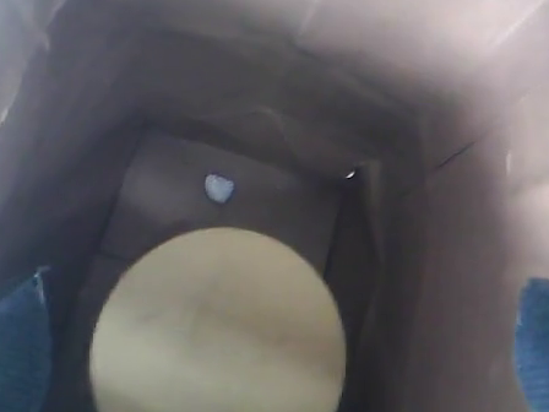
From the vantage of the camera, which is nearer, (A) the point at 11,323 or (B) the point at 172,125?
(A) the point at 11,323

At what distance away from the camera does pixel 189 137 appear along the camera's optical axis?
40.1 centimetres

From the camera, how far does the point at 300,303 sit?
8.99 inches

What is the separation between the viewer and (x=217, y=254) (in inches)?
9.05

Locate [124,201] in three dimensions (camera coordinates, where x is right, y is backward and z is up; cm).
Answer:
(-9.4, -38.2, 0.3)

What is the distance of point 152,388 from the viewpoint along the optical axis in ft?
0.701

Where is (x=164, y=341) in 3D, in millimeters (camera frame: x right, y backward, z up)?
(-39, -218, -47)

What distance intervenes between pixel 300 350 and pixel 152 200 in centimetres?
19.1

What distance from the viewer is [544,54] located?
0.191 metres

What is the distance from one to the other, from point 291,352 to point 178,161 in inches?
8.07

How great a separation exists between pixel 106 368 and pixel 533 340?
0.148 meters

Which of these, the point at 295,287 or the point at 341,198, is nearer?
the point at 295,287

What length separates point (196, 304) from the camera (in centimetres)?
22.3

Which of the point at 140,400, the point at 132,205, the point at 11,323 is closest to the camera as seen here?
the point at 11,323

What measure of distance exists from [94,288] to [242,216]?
99mm

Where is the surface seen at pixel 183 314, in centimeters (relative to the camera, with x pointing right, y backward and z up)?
(-3.3, -22.2, -3.9)

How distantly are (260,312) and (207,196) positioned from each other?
0.577 ft

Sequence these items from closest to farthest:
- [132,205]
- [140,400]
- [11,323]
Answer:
1. [11,323]
2. [140,400]
3. [132,205]

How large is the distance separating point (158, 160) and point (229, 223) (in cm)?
6.3

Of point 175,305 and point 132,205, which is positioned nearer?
point 175,305

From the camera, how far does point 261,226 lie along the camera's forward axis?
0.392 meters

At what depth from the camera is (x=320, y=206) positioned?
40.1cm

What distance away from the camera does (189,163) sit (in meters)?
0.398
